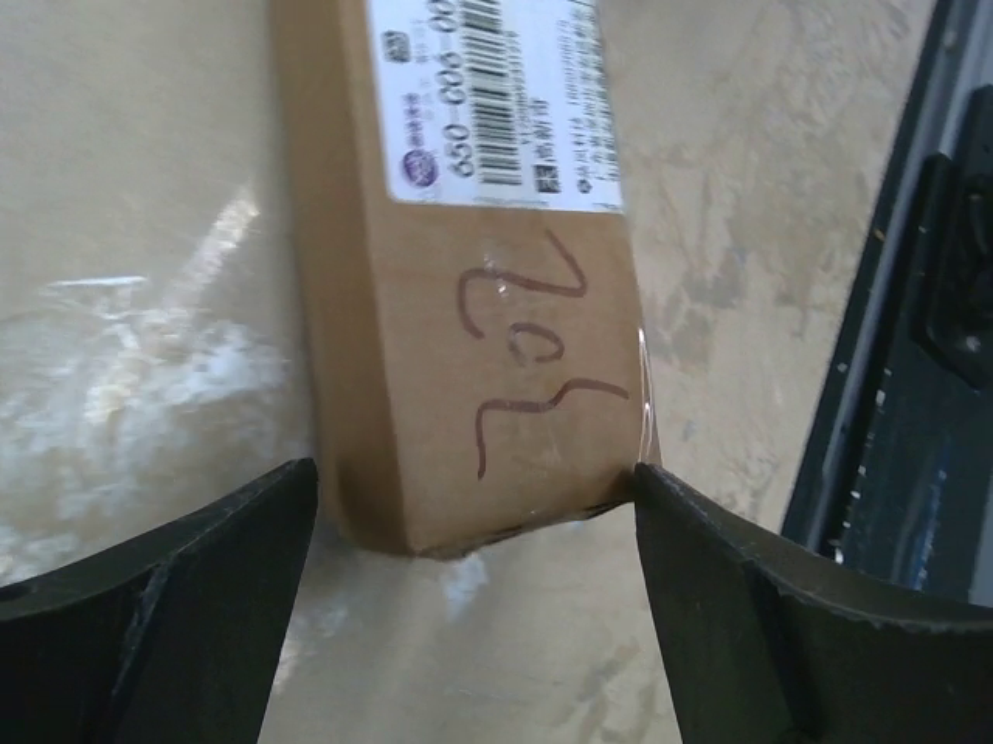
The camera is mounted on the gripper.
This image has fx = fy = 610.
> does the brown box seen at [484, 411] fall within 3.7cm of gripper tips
yes
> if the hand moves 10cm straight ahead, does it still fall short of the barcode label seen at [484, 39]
no
